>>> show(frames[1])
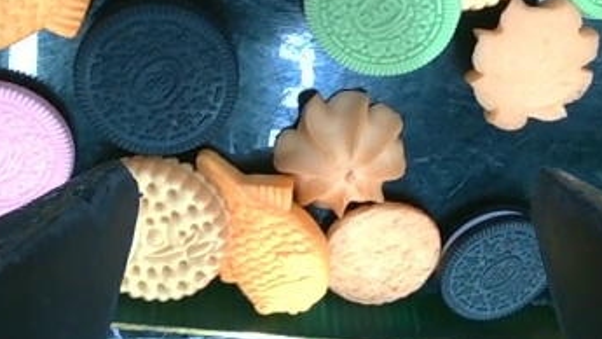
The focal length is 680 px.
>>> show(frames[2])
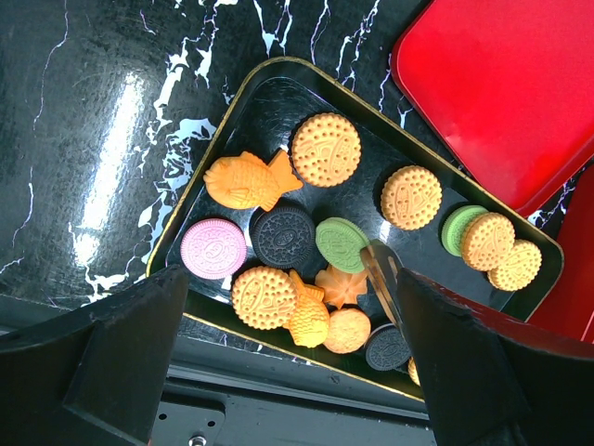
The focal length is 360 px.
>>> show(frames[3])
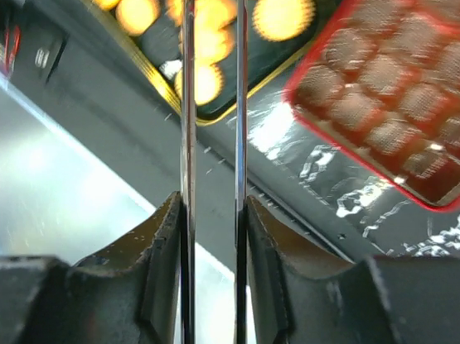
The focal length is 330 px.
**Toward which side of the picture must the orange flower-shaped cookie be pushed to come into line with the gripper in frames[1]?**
Left

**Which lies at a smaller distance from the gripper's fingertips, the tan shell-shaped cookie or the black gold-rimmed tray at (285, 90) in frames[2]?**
The black gold-rimmed tray

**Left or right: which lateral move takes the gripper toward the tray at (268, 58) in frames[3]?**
Right

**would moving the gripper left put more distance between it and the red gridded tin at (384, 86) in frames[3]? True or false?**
True

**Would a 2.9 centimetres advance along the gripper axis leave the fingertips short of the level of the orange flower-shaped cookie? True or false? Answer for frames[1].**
True

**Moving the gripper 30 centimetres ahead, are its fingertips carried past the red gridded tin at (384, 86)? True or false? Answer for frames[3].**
True

